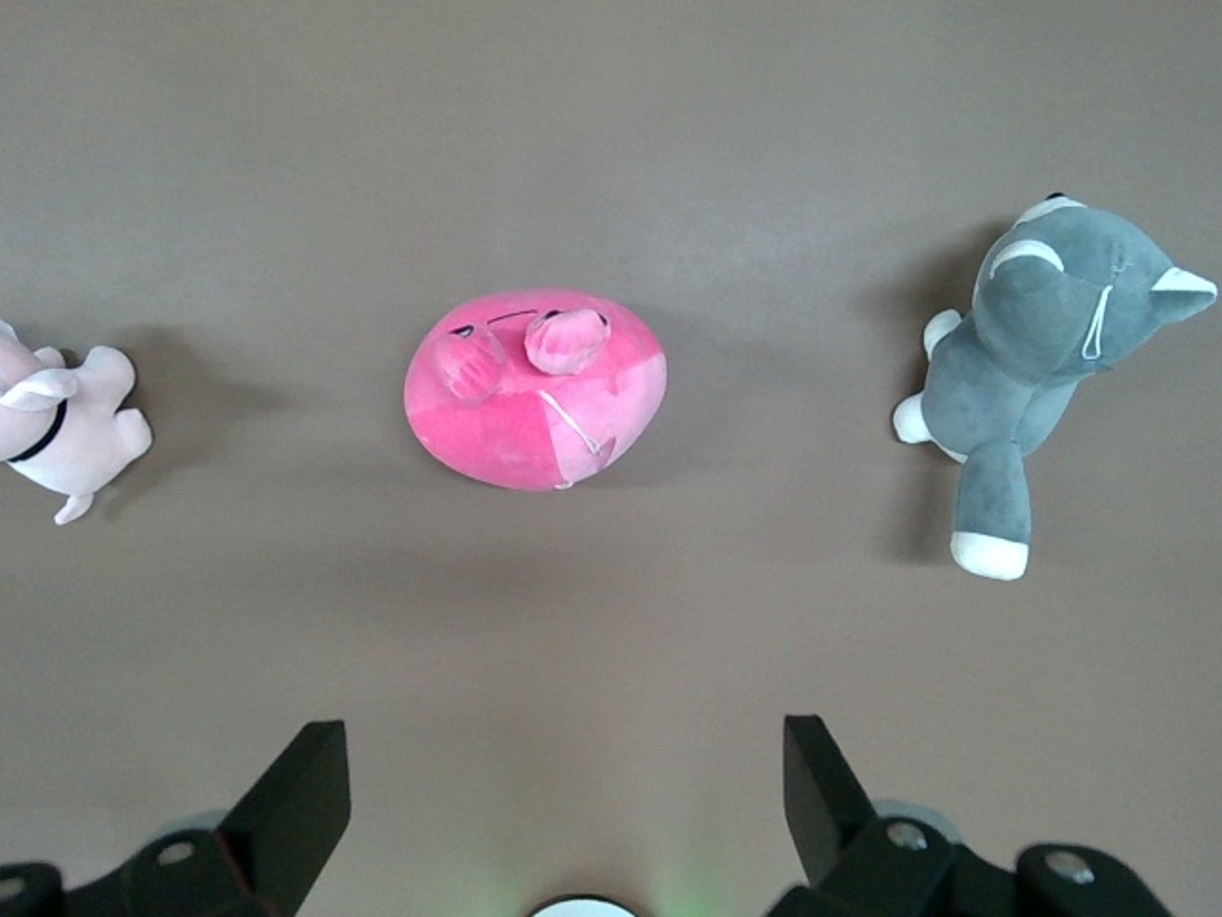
Turning the camera which way, left or right, would succeed in moving the toy toward the centre of the frame?
right
With the gripper at the image centre, which of its sides is less likely to bump the toy, left or right?
left
